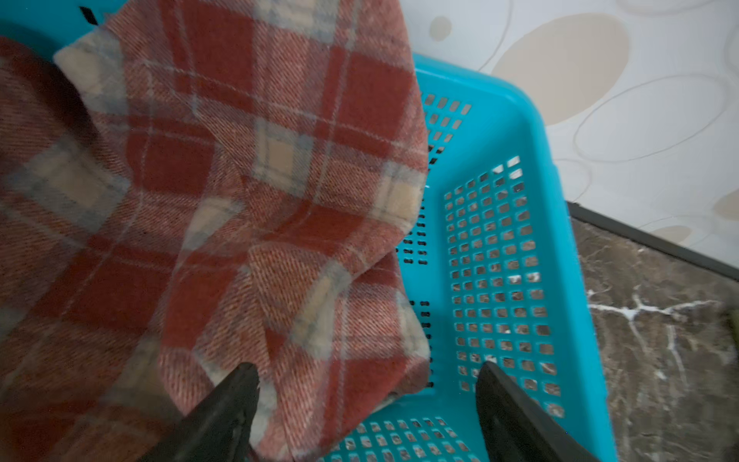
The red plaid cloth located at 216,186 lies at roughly 19.1 cm from the camera.
